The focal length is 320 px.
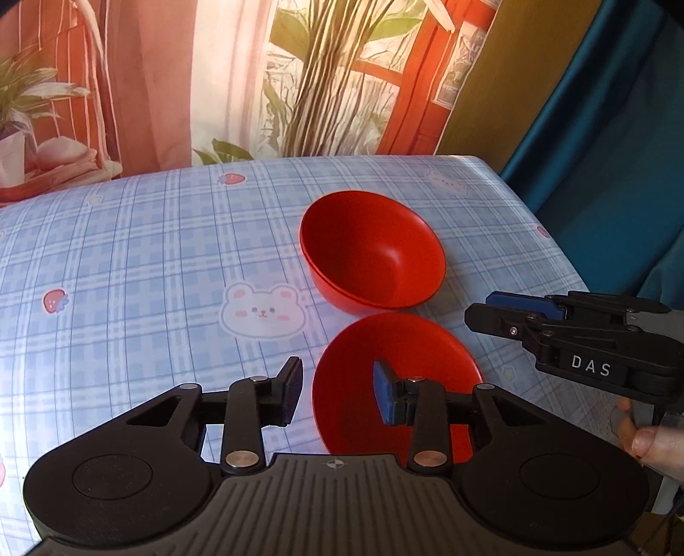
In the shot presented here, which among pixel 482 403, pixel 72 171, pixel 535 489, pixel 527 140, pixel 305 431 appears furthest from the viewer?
pixel 527 140

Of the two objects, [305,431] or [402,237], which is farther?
[402,237]

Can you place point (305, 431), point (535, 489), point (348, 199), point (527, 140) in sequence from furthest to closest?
1. point (527, 140)
2. point (348, 199)
3. point (305, 431)
4. point (535, 489)

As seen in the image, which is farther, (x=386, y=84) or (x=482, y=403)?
(x=386, y=84)

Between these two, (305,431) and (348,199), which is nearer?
(305,431)

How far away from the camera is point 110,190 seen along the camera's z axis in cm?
27.2

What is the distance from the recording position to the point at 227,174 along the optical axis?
12.56 inches

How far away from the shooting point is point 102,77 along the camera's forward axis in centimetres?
23.5

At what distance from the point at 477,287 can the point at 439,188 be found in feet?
0.52

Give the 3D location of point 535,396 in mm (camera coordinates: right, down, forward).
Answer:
(188, 102, 248)

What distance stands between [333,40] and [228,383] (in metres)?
0.38

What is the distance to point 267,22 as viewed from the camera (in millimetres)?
261

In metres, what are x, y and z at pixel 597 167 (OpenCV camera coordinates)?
(0.420, -0.193, 0.355)

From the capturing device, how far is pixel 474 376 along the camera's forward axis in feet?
0.62

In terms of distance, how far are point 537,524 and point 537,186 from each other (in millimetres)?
686

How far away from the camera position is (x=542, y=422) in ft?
0.22

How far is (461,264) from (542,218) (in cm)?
31.6

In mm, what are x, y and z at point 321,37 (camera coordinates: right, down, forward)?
(-17, -296, 293)

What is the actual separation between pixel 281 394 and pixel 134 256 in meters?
0.21

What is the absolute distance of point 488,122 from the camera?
0.48 m

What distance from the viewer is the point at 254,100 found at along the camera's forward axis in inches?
13.64

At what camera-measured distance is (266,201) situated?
0.996ft

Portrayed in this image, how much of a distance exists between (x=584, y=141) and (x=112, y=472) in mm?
701
